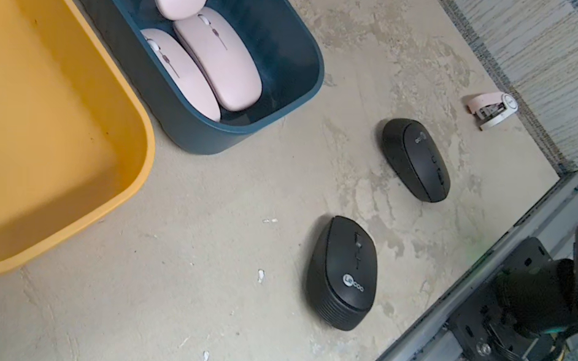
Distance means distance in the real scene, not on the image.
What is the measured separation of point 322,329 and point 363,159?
18.4 centimetres

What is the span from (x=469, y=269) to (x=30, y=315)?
0.437 metres

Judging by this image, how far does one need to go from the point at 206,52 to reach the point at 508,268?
1.282 ft

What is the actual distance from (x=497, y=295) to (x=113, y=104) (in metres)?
0.422

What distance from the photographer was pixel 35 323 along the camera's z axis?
0.789 feet

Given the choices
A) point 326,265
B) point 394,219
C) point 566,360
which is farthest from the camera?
point 566,360

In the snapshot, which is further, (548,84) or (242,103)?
(548,84)

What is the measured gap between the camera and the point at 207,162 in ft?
1.179

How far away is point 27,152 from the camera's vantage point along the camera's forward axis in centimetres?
27.2

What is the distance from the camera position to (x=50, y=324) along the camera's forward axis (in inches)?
9.65

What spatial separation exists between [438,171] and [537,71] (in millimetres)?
313

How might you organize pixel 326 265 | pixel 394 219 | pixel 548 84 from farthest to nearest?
1. pixel 548 84
2. pixel 394 219
3. pixel 326 265

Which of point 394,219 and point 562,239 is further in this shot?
point 562,239

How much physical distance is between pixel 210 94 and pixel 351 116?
0.187 meters

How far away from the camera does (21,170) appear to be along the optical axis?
0.871ft

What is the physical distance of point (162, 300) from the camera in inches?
11.52

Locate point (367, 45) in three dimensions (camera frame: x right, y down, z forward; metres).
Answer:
(0.091, -0.160, 0.556)

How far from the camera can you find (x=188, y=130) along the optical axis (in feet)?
1.033

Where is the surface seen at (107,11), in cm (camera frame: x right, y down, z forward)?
(-14.4, -12.5, 30.6)

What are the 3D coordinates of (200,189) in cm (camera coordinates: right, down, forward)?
(-7.8, 0.7, 34.5)

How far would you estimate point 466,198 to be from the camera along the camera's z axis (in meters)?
0.538

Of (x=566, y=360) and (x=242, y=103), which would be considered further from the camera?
(x=566, y=360)

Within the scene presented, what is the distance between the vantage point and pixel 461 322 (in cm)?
44.1
